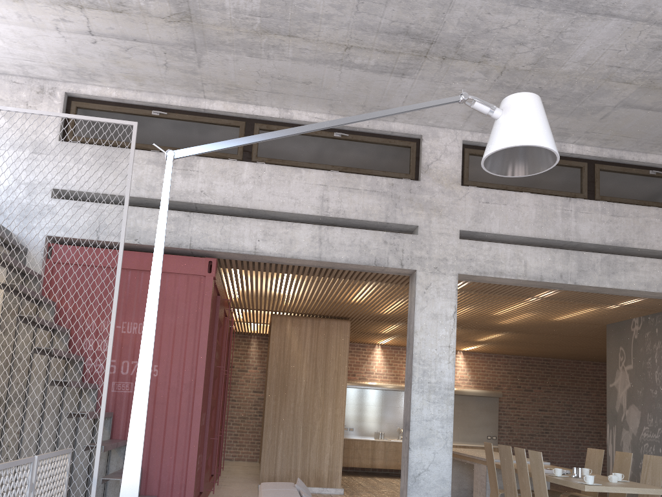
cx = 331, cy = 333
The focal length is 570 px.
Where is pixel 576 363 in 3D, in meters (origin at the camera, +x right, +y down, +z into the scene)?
(6.69, 0.80, 15.45)

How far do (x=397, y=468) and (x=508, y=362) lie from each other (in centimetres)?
439

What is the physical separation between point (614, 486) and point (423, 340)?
2575mm

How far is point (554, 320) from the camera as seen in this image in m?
9.69

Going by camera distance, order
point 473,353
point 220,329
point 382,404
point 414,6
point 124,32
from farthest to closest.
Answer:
point 473,353
point 382,404
point 220,329
point 124,32
point 414,6

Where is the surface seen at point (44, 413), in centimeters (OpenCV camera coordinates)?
(-313, 87, 619)

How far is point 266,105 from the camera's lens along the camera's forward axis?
691 centimetres

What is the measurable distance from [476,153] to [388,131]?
1.19 meters

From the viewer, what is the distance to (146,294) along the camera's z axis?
6.59m

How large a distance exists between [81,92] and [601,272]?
6.73m

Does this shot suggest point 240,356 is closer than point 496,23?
No

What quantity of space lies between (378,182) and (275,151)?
132cm

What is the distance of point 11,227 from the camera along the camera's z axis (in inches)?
251

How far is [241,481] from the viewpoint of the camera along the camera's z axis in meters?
10.5

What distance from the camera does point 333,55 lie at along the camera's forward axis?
19.3 feet

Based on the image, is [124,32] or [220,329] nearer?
[124,32]

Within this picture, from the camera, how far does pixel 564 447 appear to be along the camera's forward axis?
15.1 m

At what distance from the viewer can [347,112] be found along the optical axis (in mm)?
6978

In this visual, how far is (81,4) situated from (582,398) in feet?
47.3

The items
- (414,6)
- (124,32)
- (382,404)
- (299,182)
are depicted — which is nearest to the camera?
(414,6)

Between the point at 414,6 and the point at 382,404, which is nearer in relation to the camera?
the point at 414,6

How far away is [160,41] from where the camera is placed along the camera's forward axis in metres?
5.81

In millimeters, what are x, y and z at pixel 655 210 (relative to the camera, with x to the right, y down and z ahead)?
(4246, -1614, 7424)
